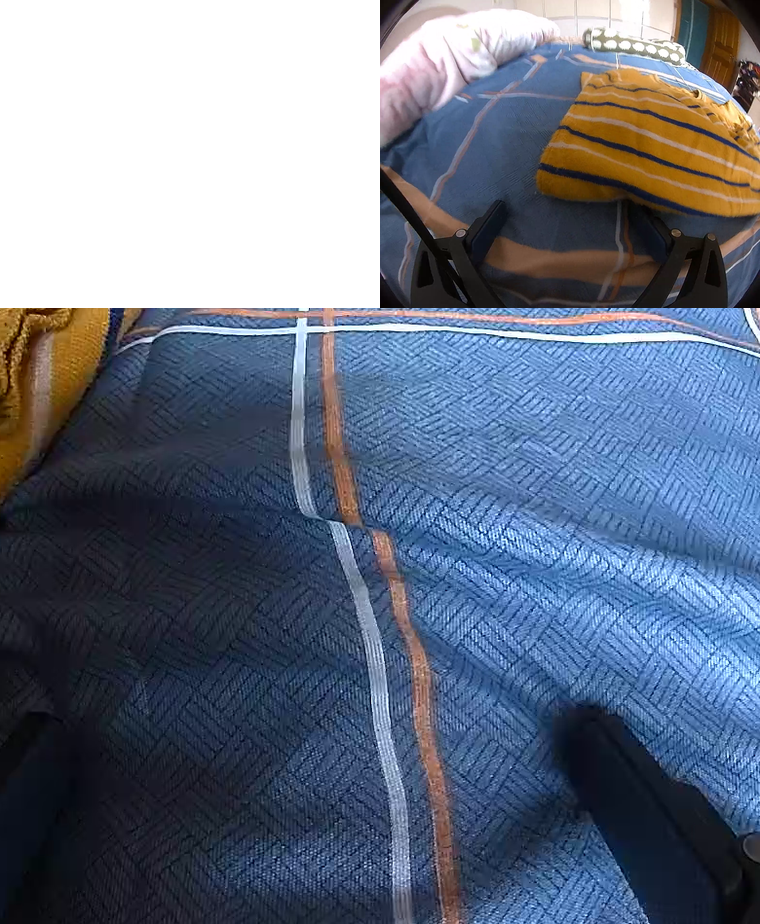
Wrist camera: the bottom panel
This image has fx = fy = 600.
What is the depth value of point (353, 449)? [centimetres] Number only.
13.0
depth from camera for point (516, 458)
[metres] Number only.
0.138
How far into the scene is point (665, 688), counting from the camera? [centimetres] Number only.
10.9
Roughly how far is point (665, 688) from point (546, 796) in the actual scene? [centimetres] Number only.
3.3
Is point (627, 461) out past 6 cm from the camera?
Yes
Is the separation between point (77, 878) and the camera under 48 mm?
No
